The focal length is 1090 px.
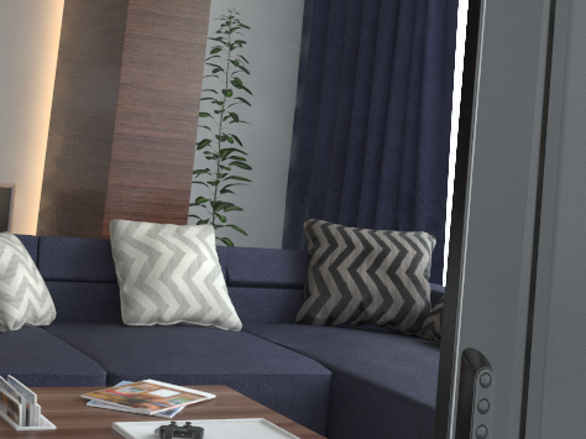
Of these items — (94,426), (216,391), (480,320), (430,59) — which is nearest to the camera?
(480,320)

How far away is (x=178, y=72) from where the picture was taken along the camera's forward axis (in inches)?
218

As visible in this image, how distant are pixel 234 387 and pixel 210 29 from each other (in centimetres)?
350

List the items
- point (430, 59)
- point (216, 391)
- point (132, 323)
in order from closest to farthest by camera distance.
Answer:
point (216, 391), point (132, 323), point (430, 59)

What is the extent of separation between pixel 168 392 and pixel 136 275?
1284 millimetres

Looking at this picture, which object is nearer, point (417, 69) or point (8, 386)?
point (8, 386)

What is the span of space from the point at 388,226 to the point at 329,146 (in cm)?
81

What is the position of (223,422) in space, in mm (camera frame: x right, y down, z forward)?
(-173, 488, 2796)

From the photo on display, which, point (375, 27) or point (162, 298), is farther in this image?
point (375, 27)

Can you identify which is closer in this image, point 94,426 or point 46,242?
point 94,426

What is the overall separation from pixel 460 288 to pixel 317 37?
606cm

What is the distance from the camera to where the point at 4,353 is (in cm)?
350

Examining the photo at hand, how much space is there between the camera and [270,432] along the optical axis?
9.06 feet

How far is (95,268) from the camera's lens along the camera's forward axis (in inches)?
173

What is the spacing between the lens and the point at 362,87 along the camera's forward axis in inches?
252

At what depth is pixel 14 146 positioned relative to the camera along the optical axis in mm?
6322

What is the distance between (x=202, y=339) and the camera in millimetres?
4070

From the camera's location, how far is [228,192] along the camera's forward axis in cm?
625

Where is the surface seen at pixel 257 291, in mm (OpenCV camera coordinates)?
(-151, 297, 4746)

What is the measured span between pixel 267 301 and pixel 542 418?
12.6 feet

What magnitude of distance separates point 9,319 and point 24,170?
2.71 metres

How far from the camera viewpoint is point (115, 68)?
5.44m

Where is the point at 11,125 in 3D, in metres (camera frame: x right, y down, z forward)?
(-1.63, -0.54, 6.30)
